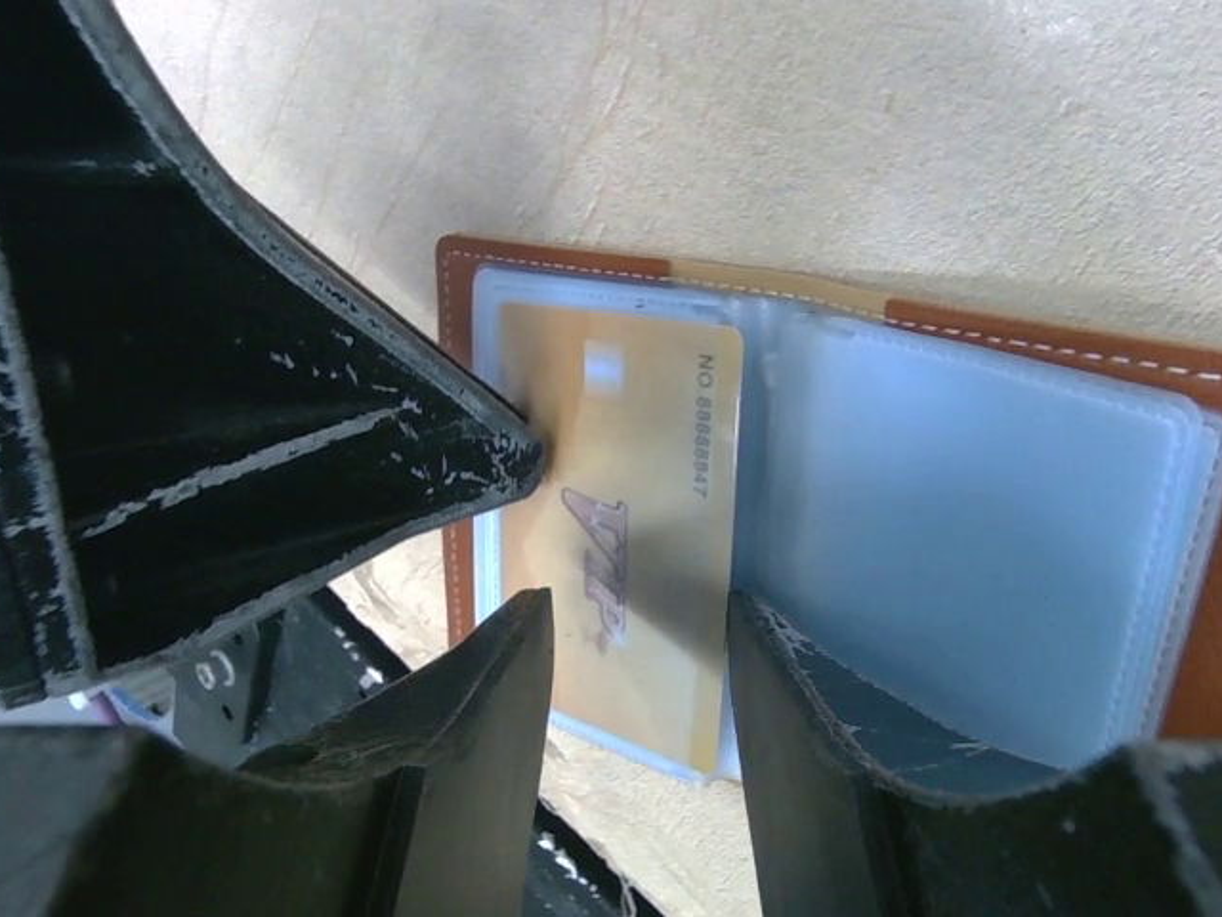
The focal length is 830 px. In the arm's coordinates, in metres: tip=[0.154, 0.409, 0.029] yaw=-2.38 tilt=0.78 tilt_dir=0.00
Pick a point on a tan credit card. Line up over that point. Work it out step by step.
Tan credit card: at (617, 381)
Spot straight below the gripper: (663, 600)
Offset right in the image ~ -0.009 m
Offset up in the image ~ 0.041 m
Image right, in the arm's axes = (cos(yaw), sin(yaw)) = (cos(-2.38), sin(-2.38)) = (-0.724, -0.690)
Image up, in the arm's axes = (-sin(yaw), cos(yaw)) = (0.690, -0.724)
Move = offset right * image right + offset up * image up = -0.009 * (-0.724, -0.690) + 0.041 * (0.690, -0.724) = (0.035, -0.023) m
Target = tip + move = (0.154, 0.409) + (0.035, -0.023) = (0.189, 0.386) m
Distance to move = sqrt(0.035**2 + (-0.023)**2) = 0.042 m
Already lined up (within 0.02 m)? 0.042 >= 0.02, so no
